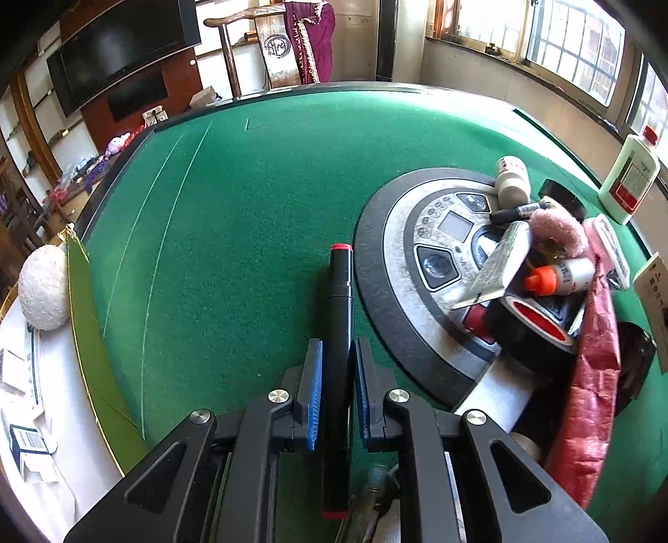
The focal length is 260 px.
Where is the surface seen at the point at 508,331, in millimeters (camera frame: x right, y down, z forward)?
(83, 23, 100)

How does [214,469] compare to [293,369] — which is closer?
[214,469]

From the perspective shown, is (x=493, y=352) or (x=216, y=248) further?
(x=216, y=248)

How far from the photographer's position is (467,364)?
5.25 inches

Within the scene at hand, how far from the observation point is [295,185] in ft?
0.71

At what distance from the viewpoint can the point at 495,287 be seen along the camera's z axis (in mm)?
114

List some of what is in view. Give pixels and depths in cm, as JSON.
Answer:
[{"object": "round control panel", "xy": [418, 251], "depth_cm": 17.6}, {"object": "green felt table", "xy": [251, 188], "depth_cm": 21.8}, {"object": "black marker", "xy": [340, 284], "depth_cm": 13.7}]

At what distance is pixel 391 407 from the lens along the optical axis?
74 mm

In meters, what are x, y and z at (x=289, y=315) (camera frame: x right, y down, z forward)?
(-0.027, 0.020, 0.153)

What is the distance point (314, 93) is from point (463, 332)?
0.45 m

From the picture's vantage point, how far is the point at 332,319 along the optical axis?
0.416 feet

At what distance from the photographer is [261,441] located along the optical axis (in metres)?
0.06

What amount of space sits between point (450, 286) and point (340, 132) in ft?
0.75

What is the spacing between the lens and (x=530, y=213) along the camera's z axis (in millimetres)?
160

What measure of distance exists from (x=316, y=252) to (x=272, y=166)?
4.96 inches

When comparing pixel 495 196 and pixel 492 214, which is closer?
pixel 492 214

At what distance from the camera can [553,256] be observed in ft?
0.46

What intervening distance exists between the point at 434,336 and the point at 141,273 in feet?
0.74
